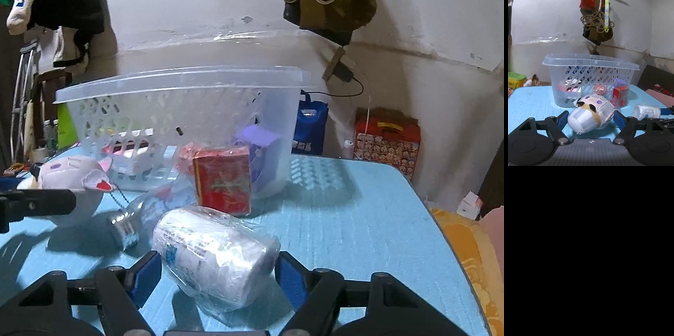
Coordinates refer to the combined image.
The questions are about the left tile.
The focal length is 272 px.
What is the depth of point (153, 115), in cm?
24.3
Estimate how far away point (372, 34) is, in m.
0.716
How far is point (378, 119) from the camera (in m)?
0.821
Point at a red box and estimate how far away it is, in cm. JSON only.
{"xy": [222, 182], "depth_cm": 23.7}
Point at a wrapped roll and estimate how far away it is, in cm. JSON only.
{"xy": [217, 259], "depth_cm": 12.5}
